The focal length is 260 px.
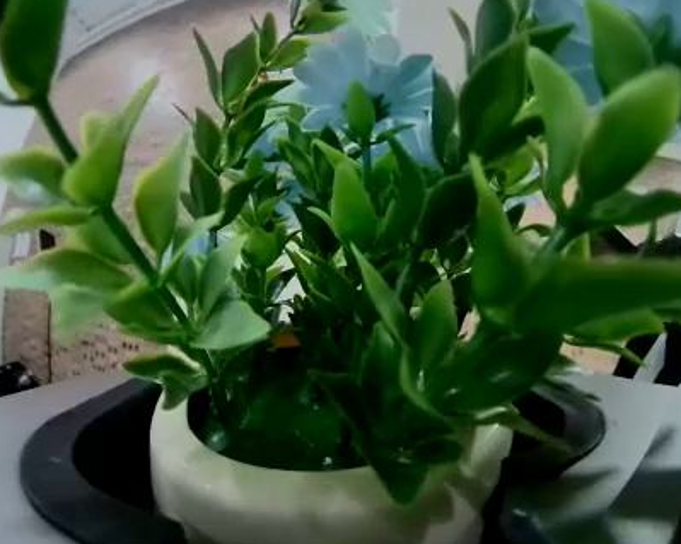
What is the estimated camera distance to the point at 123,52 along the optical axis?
208.1 centimetres

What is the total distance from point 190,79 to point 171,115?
463mm

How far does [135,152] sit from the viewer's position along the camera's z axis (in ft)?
5.932

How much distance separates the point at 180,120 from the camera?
181.6cm

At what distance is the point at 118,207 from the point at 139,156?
19.96 inches

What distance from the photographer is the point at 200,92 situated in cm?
183.9

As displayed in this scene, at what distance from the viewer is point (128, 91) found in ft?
6.360

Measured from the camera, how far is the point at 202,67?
1.888 meters

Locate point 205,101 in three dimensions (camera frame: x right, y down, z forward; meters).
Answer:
(-1.207, -1.502, 1.821)

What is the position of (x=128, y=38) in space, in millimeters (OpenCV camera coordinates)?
(-3101, -3314, 2128)

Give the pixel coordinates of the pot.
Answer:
[323,495]

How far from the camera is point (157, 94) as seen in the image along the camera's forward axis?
1885 mm

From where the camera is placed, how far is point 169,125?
1.815 m
